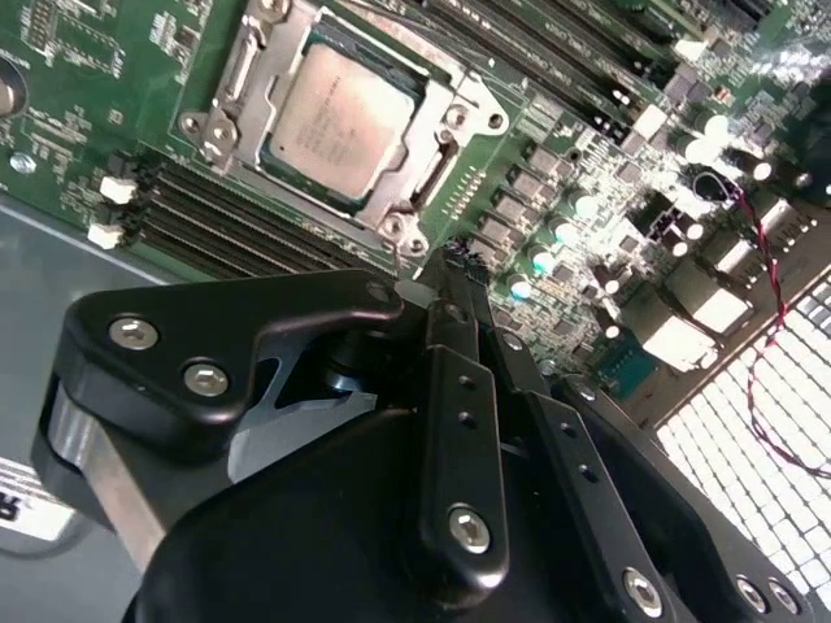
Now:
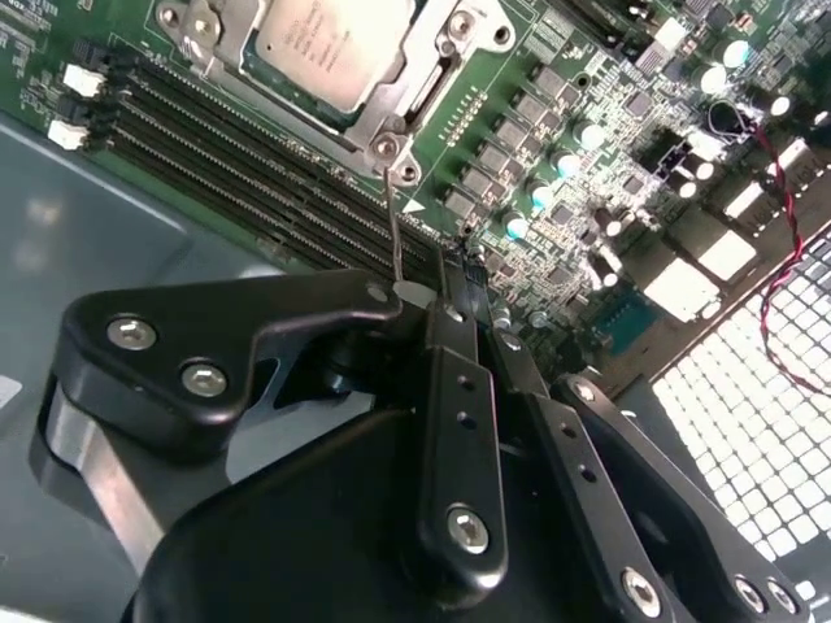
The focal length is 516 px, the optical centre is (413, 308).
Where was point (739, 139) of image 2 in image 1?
[724, 205]
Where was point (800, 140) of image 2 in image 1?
[783, 201]
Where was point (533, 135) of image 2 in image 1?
[530, 206]
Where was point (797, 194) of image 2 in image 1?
[785, 248]
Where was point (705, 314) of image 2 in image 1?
[703, 364]
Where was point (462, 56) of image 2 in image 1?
[460, 143]
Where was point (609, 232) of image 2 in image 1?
[608, 291]
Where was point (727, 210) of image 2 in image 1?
[719, 266]
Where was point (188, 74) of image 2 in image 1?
[210, 172]
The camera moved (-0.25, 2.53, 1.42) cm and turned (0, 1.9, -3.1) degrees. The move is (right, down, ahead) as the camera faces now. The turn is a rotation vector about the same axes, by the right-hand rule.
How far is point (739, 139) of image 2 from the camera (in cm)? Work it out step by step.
Match in image 1: (724, 205)
Lens distortion: small
Corrected for the turn = (724, 205) rotated by (0, -1.9, 3.1) degrees = (706, 223)
Disparity in y = 223 - 139 = 84 px
Pixels from centre = 223 - 308 = -85 px
Depth = (focal length * move down - pixels from centre * move ahead) / disparity = (516 * 2.53 - (-85) * 1.42) / 84 = (1305.48 - (-120.7)) / 84 = 1426.18 / 84 = 17.0 cm
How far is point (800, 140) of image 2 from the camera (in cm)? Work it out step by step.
Match in image 1: (783, 201)
Lens distortion: small
Corrected for the turn = (783, 201) rotated by (0, -1.9, 3.1) degrees = (763, 223)
Disparity in y = 223 - 140 = 83 px
Pixels from centre = 223 - 308 = -85 px
Depth = (focal length * move down - pixels from centre * move ahead) / disparity = (516 * 2.53 - (-85) * 1.42) / 83 = (1305.48 - (-120.7)) / 83 = 1426.18 / 83 = 17.2 cm
